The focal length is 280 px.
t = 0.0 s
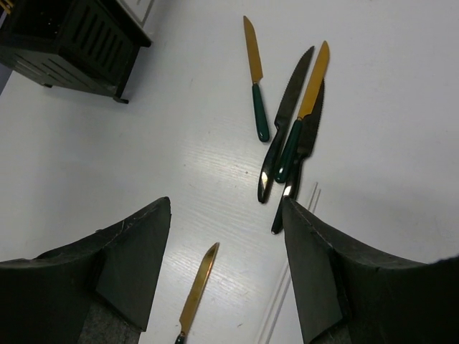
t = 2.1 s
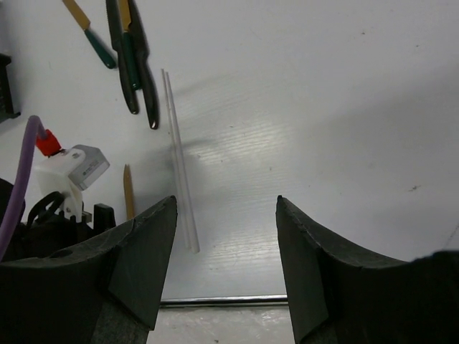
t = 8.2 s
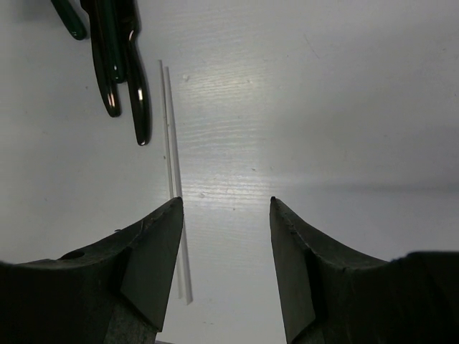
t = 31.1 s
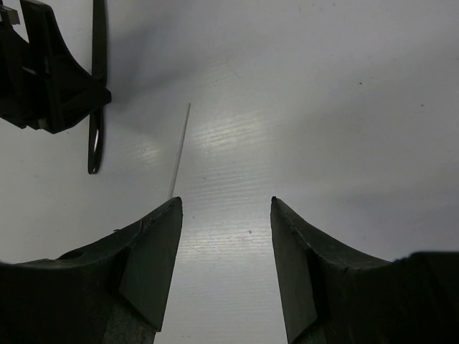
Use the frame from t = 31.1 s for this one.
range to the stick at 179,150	29 centimetres.
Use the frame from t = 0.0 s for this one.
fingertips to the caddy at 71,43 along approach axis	24 centimetres.
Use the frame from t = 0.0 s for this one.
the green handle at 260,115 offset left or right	4 centimetres right.
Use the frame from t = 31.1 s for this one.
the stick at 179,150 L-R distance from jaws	5 centimetres left.
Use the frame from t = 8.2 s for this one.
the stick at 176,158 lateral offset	5 centimetres left.
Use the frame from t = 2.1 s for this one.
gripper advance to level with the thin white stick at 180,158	16 centimetres.
